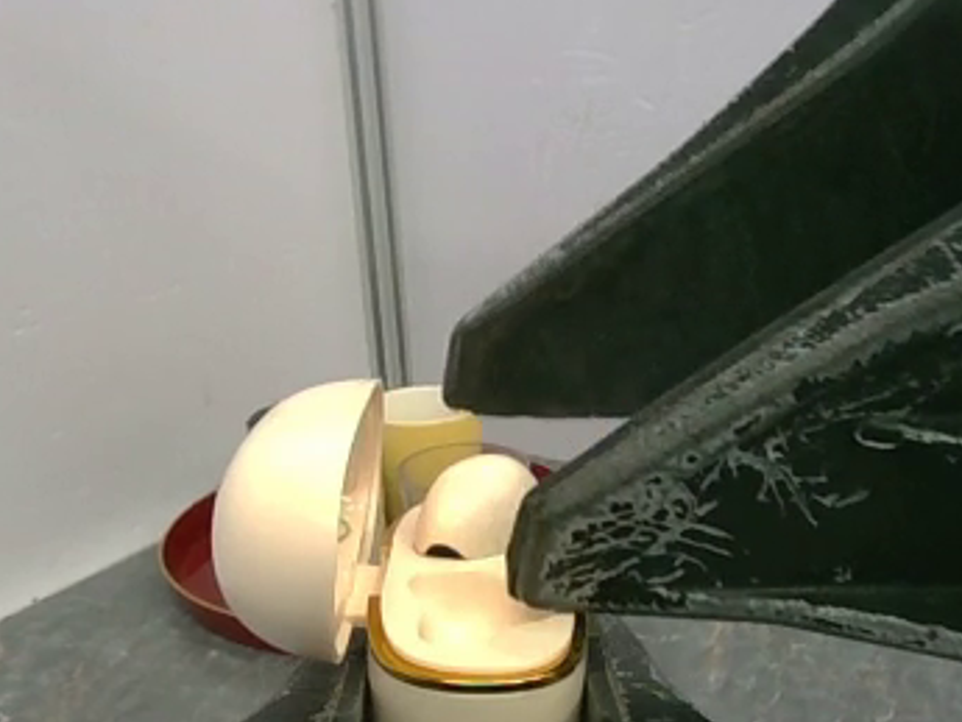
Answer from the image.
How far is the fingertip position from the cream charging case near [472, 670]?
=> Estimated at 40 mm.
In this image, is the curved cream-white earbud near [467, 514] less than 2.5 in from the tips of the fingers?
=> Yes
